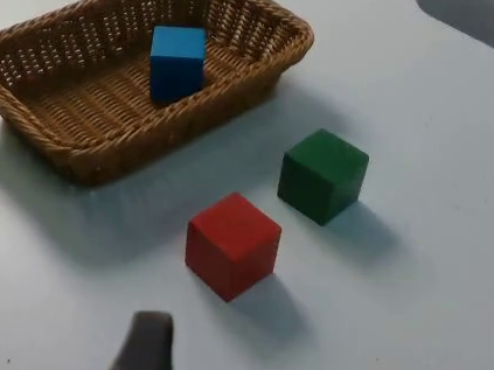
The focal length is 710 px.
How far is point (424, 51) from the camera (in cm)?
77.9
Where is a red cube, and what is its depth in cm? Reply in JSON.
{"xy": [232, 243], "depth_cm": 49.9}
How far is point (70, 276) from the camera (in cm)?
53.6
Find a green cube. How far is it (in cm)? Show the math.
Pixel: (322, 174)
Edge pixels: (298, 211), (345, 140)
Size in pixels = √((345 - 298)² + (211 - 140)²) = 85 px
True size ≈ 7.0 cm
Depth = focal length × true size / size in pixels = 710 × 7.0 / 85 = 58.5 cm
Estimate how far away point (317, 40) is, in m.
0.79
